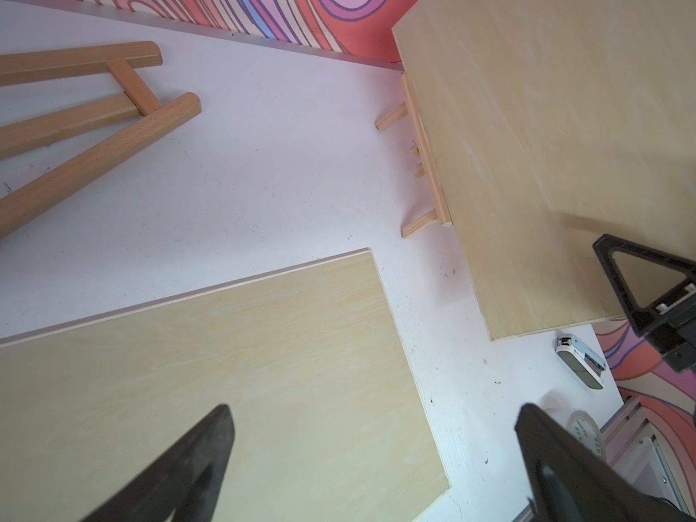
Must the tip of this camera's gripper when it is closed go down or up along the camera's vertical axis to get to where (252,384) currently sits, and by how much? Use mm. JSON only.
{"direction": "down", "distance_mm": 70}

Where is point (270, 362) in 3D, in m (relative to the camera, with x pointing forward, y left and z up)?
(0.324, 0.081, -0.102)

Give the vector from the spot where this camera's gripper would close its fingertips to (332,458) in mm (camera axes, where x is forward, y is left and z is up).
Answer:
(224, 24, -149)

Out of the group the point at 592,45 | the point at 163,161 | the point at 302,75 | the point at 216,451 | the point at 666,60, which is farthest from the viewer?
the point at 302,75

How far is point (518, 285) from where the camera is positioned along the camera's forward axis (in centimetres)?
32.3

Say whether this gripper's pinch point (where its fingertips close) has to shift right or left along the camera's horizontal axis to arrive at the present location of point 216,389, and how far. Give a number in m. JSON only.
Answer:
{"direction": "left", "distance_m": 0.136}

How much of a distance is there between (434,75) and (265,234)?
0.989ft

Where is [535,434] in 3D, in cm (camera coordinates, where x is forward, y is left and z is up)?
(8.1, -5.5, -4.7)

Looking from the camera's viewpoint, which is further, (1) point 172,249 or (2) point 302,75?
(2) point 302,75

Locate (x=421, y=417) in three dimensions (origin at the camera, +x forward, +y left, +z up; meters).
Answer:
(0.368, -0.095, -0.187)

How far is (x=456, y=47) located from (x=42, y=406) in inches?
21.12

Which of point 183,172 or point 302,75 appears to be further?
point 302,75

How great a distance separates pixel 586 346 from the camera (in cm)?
49.3

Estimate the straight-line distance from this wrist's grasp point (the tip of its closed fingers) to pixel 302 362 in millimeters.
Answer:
254

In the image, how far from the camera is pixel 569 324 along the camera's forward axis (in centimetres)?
27.9

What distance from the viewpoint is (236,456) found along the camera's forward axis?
0.291 meters

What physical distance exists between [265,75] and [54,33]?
0.219 m

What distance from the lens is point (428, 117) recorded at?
39.5cm

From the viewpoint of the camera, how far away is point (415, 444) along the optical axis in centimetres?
35.6

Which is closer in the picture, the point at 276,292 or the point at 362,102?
the point at 276,292

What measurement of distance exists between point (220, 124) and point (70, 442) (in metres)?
0.331

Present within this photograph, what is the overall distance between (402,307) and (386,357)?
69mm

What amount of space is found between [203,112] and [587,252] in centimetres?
46.6

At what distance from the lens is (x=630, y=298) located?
0.734ft

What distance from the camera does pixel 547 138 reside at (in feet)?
0.960

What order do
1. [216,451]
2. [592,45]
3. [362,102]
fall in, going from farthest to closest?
[362,102] > [592,45] > [216,451]

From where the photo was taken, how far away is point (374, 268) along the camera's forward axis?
1.331 ft
